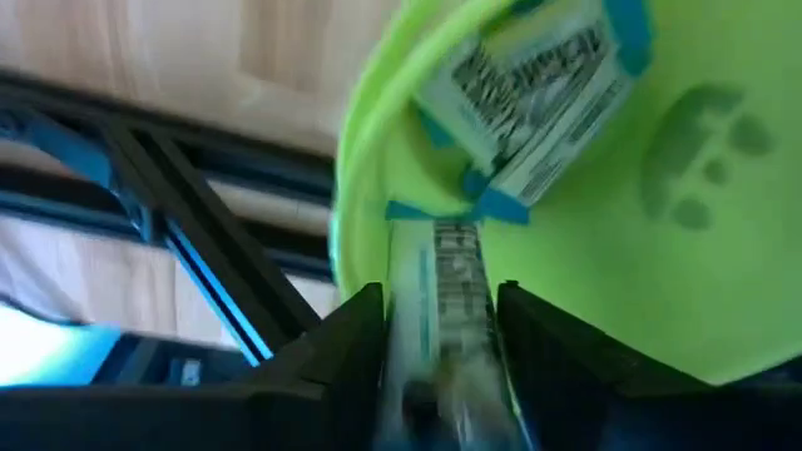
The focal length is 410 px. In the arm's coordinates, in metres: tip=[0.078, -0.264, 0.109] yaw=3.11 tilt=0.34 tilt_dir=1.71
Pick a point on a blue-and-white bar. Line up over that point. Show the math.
Blue-and-white bar: at (441, 282)
Spot straight below the gripper: (412, 123)
Offset right in the image ≈ -0.001 m
Offset up in the image ≈ 0.009 m, ignoring height (the point only appears below the landing spot because of the viewpoint)
Image right, in the arm's axes = (cos(yaw), sin(yaw)) = (cos(3.11), sin(3.11)) = (-1.000, 0.032)
Image up, in the arm's axes = (-sin(yaw), cos(yaw)) = (-0.032, -1.000)
Move = offset right * image right + offset up * image up = -0.001 * (-1.000, 0.032) + 0.009 * (-0.032, -1.000) = (0.001, -0.009) m
Target = tip + move = (0.078, -0.264) + (0.001, -0.009) = (0.079, -0.273) m
Distance to move = sqrt(0.001^2 + (-0.009)^2) = 0.009 m
Lined up already (within 0.02 m)? 0.009 < 0.02, so yes
